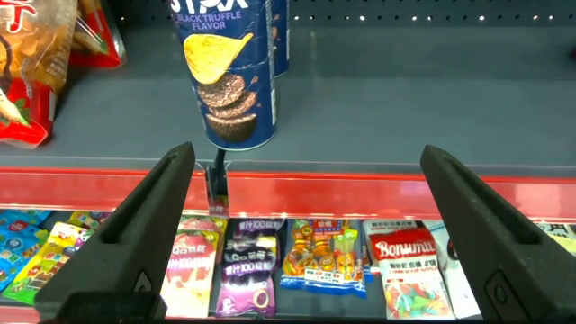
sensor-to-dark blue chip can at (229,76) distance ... 21.1 centimetres.
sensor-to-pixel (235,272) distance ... 60.7 centimetres.
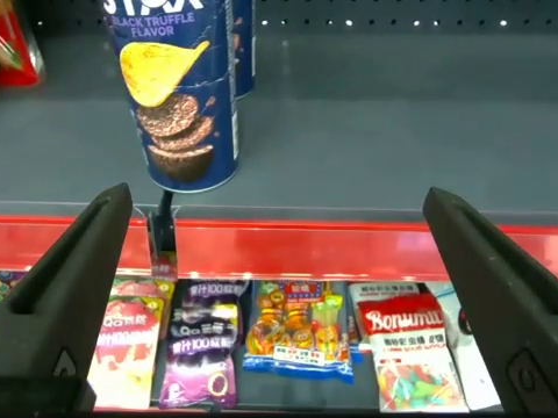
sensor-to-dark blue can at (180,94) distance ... 20.8 centimetres.
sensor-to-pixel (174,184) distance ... 25.2 centimetres.
